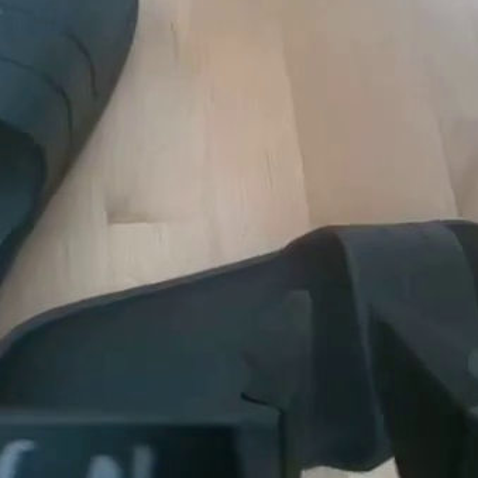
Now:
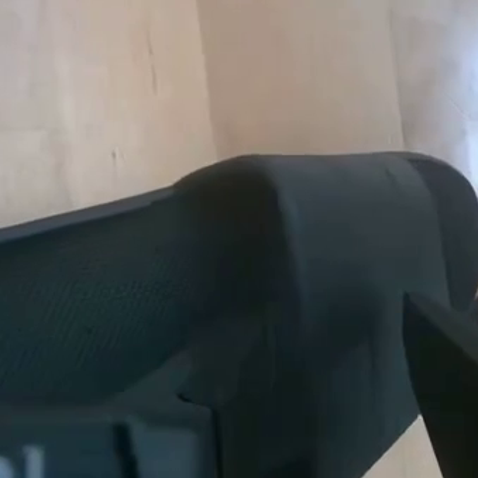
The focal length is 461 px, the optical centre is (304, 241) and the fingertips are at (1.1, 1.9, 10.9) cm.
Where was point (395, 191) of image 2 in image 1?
[429, 249]
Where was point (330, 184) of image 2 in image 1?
[384, 241]
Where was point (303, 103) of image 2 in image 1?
[373, 188]
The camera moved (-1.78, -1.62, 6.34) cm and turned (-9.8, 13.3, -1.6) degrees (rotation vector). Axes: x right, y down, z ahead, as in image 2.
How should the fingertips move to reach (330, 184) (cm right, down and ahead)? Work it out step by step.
In image 1: (384, 241)
Lens distortion: small
With the camera's turn undone = (384, 241) rotated by (9.8, -13.3, 1.6) degrees = (277, 162)
Shift in x = 277 - 330 = -53 px
Pixels from centre = 277 - 304 = -27 px
Depth = (focal length · move right - pixels from centre · move ahead) / shift = (461 · (-1.78) - (-27) · 6.34) / (-53) = (-820.58 - (-171.18)) / (-53) = -649.4 / (-53) = 12.3 cm
Right of the camera = (x - centre x) · depth / focal length = (330 - 304) · 12.3 / 461 = 0.7 cm
Down from the camera = (y - centre y) · depth / focal length = (184 - 241) · 12.3 / 461 = -1.5 cm
From the fingertips = (right, down, depth) - fingertips = (0.7, -1.5, 12.3) - (1.1, 1.9, 10.9) = (-0.4, -3.4, 1.4) cm
Between the fingers? no
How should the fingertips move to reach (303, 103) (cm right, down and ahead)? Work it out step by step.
In image 1: (373, 188)
Lens distortion: small
With the camera's turn undone = (373, 188) rotated by (9.8, -13.3, 1.6) degrees = (268, 107)
Shift in x = 268 - 303 = -35 px
Pixels from centre = 268 - 304 = -36 px
Depth = (focal length · move right - pixels from centre · move ahead) / shift = (461 · (-1.78) - (-36) · 6.34) / (-35) = (-820.58 - (-228.24)) / (-35) = -592.34 / (-35) = 16.9 cm
Right of the camera = (x - centre x) · depth / focal length = (303 - 304) · 16.9 / 461 = 0.0 cm
Down from the camera = (y - centre y) · depth / focal length = (103 - 241) · 16.9 / 461 = -5.1 cm
From the fingertips = (right, down, depth) - fingertips = (0.0, -5.1, 16.9) - (1.1, 1.9, 10.9) = (-1.1, -7.0, 6.0) cm
Between the fingers? no
